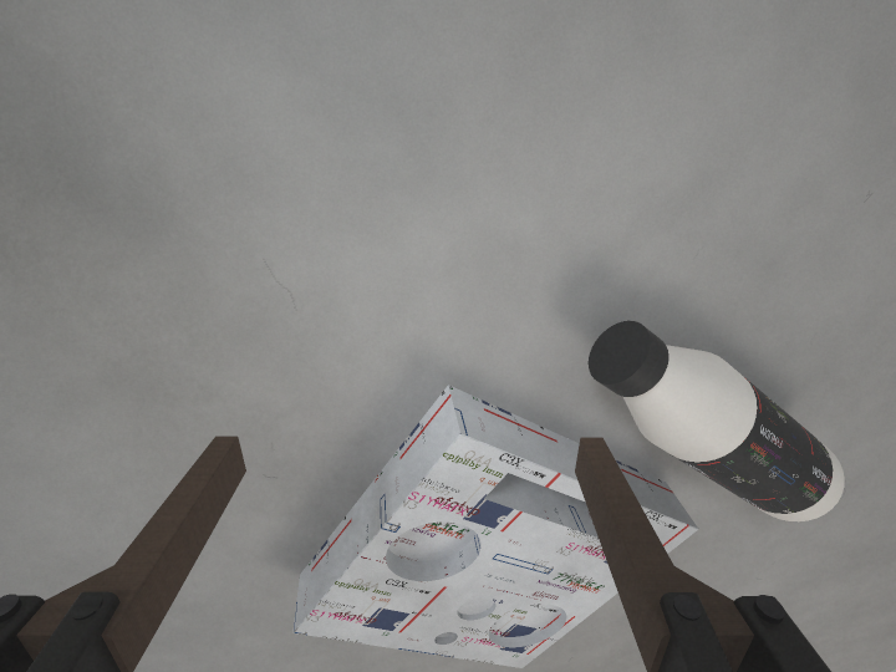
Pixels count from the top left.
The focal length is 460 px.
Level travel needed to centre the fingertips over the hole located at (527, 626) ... 21.9cm
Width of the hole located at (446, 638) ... 1.5cm
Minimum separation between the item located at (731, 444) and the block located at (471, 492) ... 2.8cm
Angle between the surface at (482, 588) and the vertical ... 90°
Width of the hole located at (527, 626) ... 5.1cm
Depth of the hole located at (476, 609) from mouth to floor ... 0.3cm
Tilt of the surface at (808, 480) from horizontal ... 18°
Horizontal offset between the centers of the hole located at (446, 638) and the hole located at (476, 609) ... 3.3cm
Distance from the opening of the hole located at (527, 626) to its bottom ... 0.6cm
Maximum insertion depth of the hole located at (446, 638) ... 0.4cm
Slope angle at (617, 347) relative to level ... 90°
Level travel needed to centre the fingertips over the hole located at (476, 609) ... 18.1cm
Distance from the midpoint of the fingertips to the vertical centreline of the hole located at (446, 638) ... 20.6cm
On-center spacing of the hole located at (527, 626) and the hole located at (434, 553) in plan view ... 10.8cm
